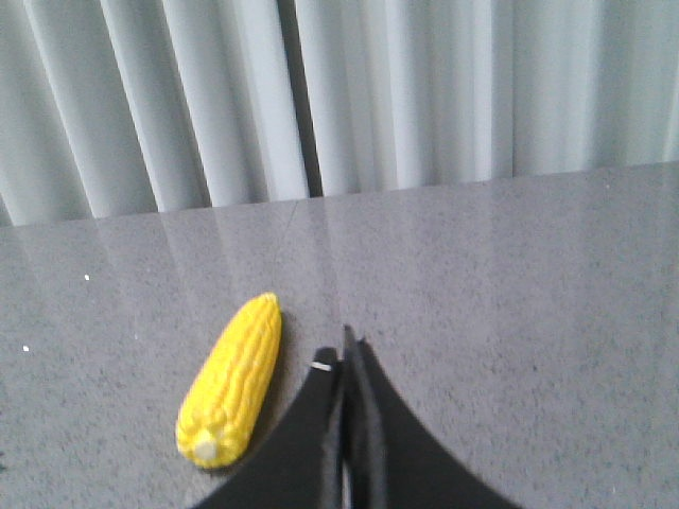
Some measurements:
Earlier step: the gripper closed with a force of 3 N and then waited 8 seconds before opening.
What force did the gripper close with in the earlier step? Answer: 3 N
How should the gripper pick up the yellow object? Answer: Line the jaws up across its narrow middle and close them gently so it doesn't roll or slip.
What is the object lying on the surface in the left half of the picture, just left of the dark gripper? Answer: a yellow ear of corn
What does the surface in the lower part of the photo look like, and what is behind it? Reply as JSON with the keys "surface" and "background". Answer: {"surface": "grey and speckled", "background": "pale vertical folds or panels, like a curtain"}
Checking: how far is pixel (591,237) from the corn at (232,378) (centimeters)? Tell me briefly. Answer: It comes to 41.7 cm.
